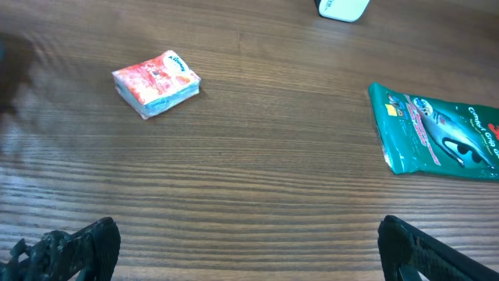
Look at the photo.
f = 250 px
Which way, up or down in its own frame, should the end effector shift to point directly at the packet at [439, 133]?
The gripper should go down.

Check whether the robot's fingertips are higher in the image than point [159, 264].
Yes.

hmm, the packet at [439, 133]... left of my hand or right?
Right, judging by the image.

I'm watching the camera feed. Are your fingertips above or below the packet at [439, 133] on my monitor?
The fingertips appear below the packet at [439, 133] in the 2D image.

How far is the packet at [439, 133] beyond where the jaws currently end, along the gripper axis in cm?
24.9 cm ahead.

